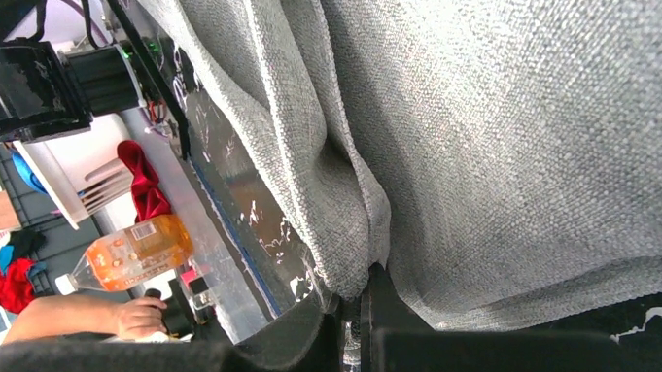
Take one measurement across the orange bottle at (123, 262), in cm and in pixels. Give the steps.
Real size ≈ 9.1 cm
Opposite edges: (113, 234), (132, 286)
Apparent size = √((132 - 113)² + (286 - 234)²) = 55 px
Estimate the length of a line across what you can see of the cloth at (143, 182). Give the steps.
Real size ≈ 14.4 cm
Opposite edges: (130, 140), (154, 217)
Apparent size = √((154 - 130)² + (217 - 140)²) = 81 px
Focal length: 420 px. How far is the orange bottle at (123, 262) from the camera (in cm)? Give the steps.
Distance from the camera = focal length · real size / apparent size = 420 · 9.1 / 55 = 69.5 cm
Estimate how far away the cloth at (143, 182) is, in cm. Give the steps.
Distance from the camera = focal length · real size / apparent size = 420 · 14.4 / 81 = 74.7 cm
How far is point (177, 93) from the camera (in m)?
0.37
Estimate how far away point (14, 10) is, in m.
0.17
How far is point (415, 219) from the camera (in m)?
0.14
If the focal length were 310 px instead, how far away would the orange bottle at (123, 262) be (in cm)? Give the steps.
Distance from the camera = focal length · real size / apparent size = 310 · 9.1 / 55 = 51.3 cm
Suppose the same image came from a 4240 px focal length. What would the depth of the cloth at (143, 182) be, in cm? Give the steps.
Distance from the camera = focal length · real size / apparent size = 4240 · 14.4 / 81 = 753.8 cm
